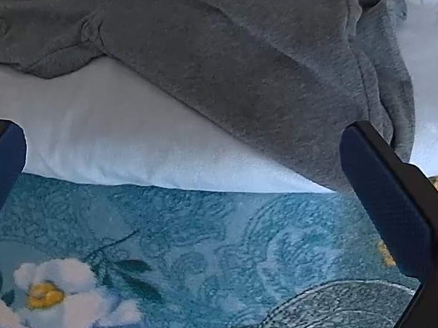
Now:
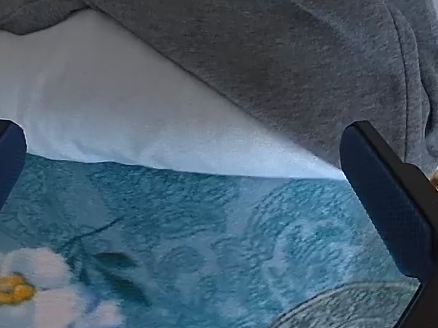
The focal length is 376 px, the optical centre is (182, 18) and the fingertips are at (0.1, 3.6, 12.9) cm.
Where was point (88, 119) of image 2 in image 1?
[108, 148]
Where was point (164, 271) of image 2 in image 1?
[175, 274]
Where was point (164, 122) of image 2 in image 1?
[172, 149]
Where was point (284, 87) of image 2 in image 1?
[269, 118]
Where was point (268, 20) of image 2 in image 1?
[255, 64]
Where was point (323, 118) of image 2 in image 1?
[301, 143]
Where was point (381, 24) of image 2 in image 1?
[346, 65]
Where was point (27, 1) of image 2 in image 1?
[52, 50]
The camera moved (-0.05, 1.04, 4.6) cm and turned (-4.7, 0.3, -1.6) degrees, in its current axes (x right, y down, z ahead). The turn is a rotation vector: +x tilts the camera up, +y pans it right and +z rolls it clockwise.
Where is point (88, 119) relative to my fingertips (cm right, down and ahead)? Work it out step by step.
In image 1: (108, 148)
Lens distortion: too large to triangulate
Depth ~ 19.5 cm
Right of the camera ~ -5.1 cm
Down from the camera ~ 5.5 cm
From the fingertips = (right, down, depth) - fingertips = (-5.1, 5.5, 19.5) - (0.1, 3.6, 12.9) = (-5.2, 1.9, 6.6) cm
Between the fingers? no
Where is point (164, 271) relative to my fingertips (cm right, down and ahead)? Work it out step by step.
In image 1: (175, 274)
Lens distortion: too large to triangulate
Depth ~ 17.5 cm
Right of the camera ~ -1.0 cm
Down from the camera ~ 14.2 cm
From the fingertips = (right, down, depth) - fingertips = (-1.0, 14.2, 17.5) - (0.1, 3.6, 12.9) = (-1.1, 10.6, 4.6) cm
Between the fingers? no
